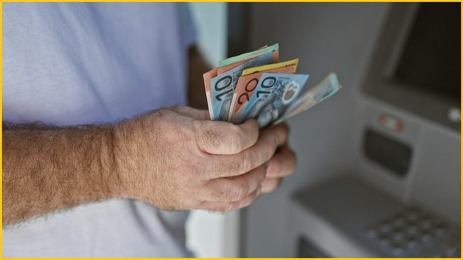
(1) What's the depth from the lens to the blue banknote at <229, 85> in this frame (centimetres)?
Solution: around 81.1 cm
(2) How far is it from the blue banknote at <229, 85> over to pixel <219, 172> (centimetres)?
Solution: around 10.5 cm
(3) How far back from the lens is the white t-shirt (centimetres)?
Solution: around 95.5 cm
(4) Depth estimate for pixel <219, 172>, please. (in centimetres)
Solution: around 83.4 cm
